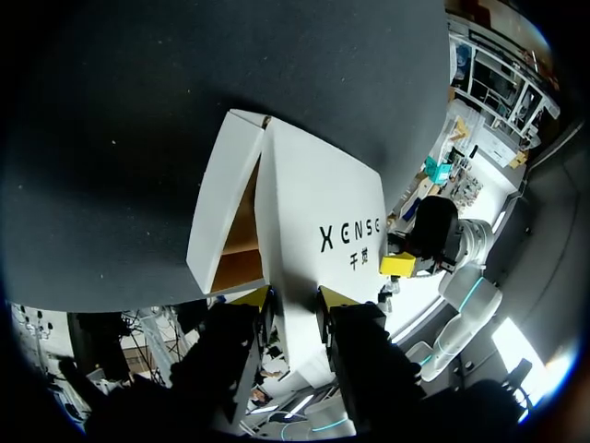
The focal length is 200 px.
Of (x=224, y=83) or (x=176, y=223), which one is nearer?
(x=224, y=83)

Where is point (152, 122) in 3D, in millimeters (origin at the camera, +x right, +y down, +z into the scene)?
(-81, -54, 78)

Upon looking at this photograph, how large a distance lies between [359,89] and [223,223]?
0.184 metres

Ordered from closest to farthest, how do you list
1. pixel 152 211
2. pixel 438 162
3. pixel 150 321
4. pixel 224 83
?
pixel 224 83
pixel 152 211
pixel 150 321
pixel 438 162

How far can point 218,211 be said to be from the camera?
115 millimetres

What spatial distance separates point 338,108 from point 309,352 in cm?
21.1

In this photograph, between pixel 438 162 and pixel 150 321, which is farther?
pixel 438 162

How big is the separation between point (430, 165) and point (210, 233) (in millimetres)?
1728

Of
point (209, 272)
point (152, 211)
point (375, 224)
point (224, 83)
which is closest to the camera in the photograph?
point (224, 83)

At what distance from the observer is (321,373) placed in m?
3.857

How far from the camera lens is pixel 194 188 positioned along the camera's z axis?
127 mm

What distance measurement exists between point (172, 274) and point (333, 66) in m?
0.243

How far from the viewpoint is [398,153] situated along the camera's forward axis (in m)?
0.349

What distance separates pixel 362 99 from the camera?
0.582ft

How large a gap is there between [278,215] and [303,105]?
0.098 meters

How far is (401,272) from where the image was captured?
0.191m

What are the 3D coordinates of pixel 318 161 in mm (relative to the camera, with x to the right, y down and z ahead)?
(15, -38, 128)

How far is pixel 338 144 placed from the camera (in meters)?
0.205

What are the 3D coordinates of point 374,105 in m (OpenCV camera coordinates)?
(0.096, -0.137, 0.198)

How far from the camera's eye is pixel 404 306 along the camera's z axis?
3.998 m

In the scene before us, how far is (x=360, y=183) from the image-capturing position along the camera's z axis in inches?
7.11

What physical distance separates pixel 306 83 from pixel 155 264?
0.200m

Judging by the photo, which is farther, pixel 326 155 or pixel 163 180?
pixel 326 155
